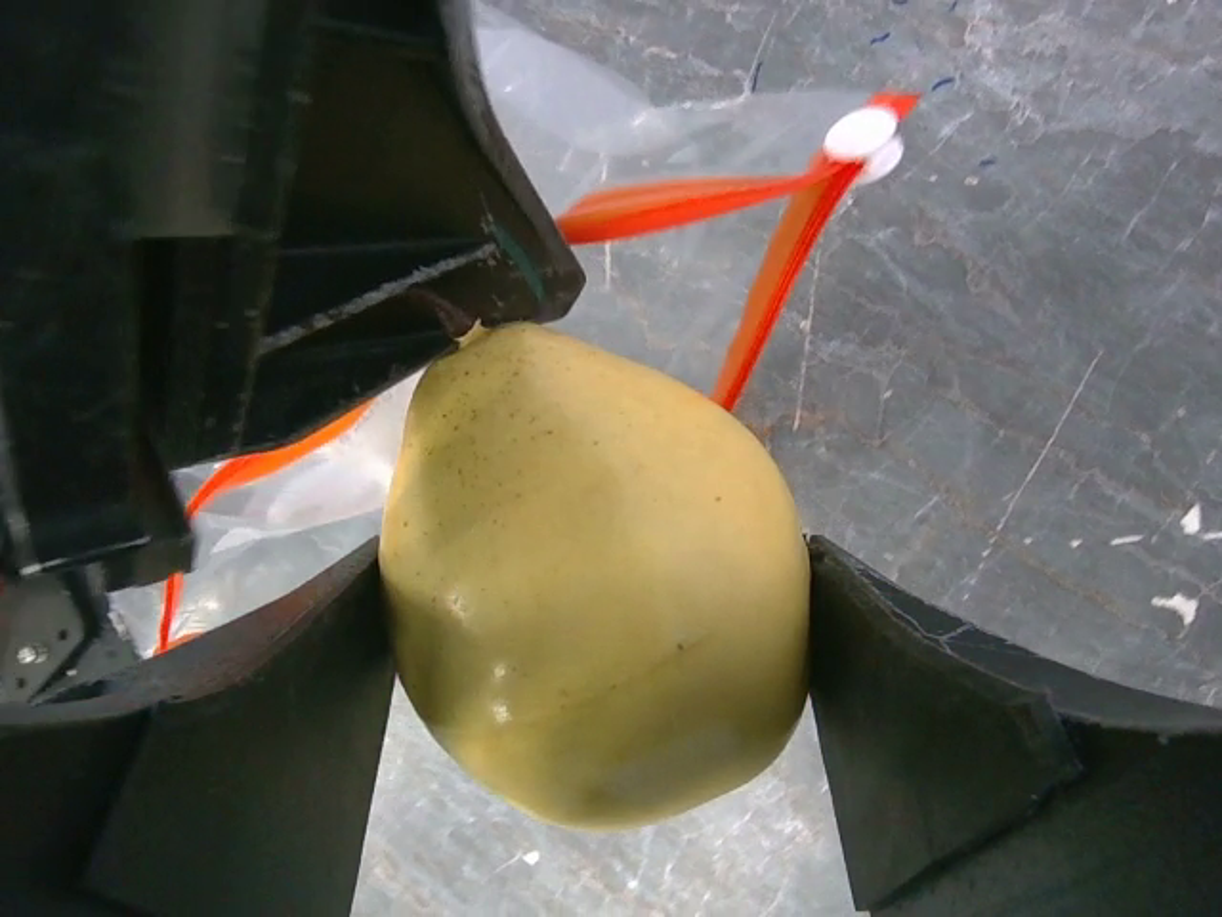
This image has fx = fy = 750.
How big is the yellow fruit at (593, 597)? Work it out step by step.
Real span ≈ 7.5 cm
Endpoints: (585, 826), (602, 352)
Span in pixels = √((602 − 585)² + (826 − 352)²) = 474 px
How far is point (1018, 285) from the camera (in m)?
0.234
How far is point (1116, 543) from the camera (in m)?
0.220
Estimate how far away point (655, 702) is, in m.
0.106
